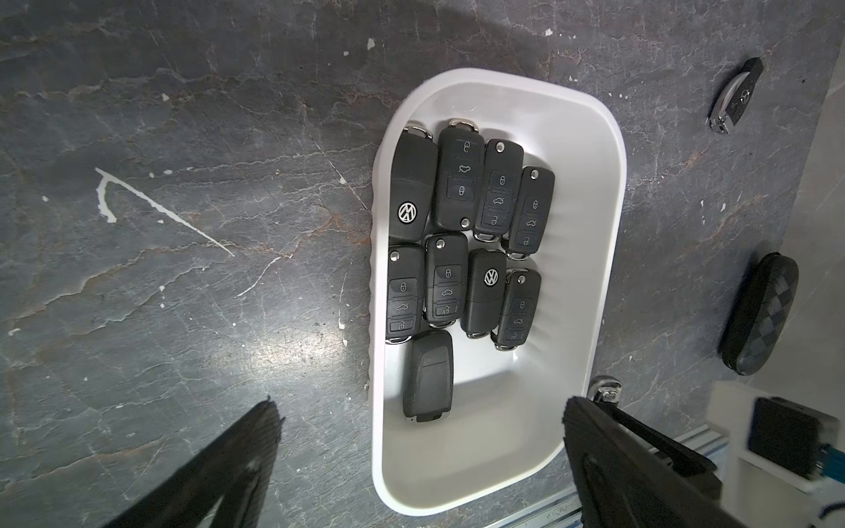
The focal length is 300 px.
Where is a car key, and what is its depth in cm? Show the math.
Position in the image: (485, 281)
Edges: (478, 337), (489, 250)
Size in the image = √((489 − 478)² + (337 − 250)²) = 88 px
Actual size ≈ 6.7 cm
Depth = focal length × actual size / size in the image = 300 × 6.7 / 88 = 22.8 cm
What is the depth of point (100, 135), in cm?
14.2
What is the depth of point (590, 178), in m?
0.206
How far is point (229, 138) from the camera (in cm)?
16.2
